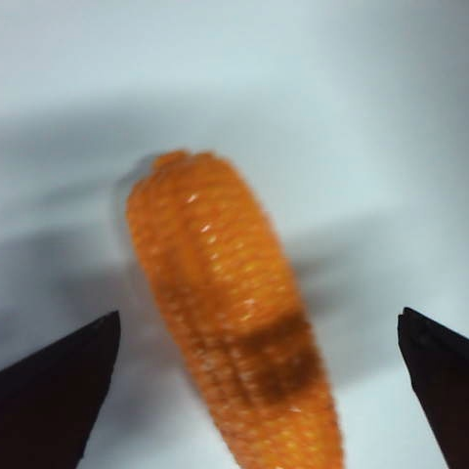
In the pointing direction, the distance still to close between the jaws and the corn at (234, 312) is 0.020m.
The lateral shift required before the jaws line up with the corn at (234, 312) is 0.009m left.
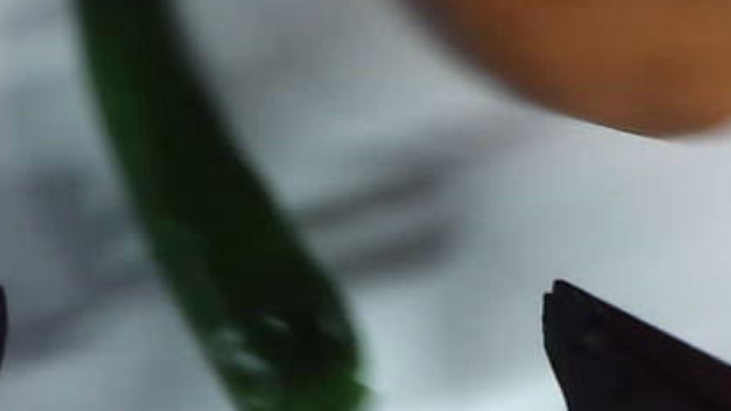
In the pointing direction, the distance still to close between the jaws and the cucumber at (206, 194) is 0.034m.
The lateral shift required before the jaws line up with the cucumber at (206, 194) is 0.015m left.
